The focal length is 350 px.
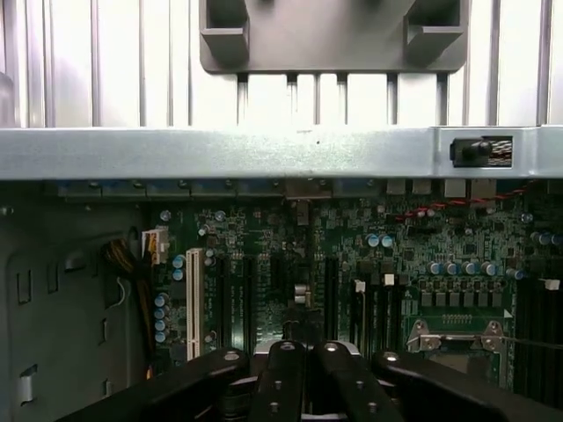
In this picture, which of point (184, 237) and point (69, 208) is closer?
point (69, 208)

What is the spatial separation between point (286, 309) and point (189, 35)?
230 millimetres

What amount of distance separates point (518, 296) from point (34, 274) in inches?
12.12

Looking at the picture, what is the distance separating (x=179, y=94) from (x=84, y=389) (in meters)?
0.215

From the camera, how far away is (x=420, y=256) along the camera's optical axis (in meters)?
0.259

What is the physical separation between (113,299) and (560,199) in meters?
0.324

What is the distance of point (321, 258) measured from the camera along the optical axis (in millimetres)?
261

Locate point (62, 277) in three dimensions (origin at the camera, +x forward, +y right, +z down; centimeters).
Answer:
(17.1, -10.8, 3.1)

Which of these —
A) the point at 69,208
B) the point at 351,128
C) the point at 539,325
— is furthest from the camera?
the point at 539,325

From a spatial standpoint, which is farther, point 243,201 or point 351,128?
point 243,201

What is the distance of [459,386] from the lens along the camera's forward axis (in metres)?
0.086

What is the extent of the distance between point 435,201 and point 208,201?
0.168 m

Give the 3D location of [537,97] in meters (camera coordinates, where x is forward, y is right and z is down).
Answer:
(0.270, 0.202, -0.093)

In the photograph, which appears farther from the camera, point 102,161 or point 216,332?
point 216,332

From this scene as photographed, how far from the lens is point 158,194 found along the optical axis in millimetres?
154

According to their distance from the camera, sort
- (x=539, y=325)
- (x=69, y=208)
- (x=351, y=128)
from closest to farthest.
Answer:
1. (x=351, y=128)
2. (x=69, y=208)
3. (x=539, y=325)

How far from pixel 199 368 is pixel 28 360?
0.339ft

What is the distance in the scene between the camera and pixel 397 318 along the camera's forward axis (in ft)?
0.852

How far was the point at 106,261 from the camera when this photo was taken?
0.198 m

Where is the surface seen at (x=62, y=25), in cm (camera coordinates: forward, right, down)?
(27.6, -17.6, -15.3)

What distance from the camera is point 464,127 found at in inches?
4.31

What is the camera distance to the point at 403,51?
26.9cm

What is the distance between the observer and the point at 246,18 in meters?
0.255
